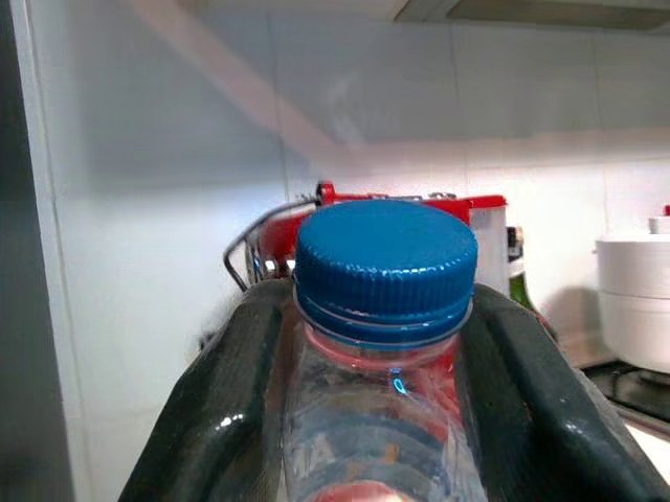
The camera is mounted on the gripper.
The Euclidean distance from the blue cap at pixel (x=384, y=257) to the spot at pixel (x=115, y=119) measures 21.6 in.
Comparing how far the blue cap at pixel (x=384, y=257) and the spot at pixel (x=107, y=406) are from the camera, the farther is the spot at pixel (x=107, y=406).
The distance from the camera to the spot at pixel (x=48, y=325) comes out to 18.9 in.
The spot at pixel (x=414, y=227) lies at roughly 2.9 in from the camera.
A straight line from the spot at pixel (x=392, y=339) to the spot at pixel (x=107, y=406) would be 22.0 in long.
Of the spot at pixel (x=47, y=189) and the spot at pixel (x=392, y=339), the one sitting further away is the spot at pixel (x=47, y=189).
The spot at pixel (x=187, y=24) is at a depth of 20.9 in.
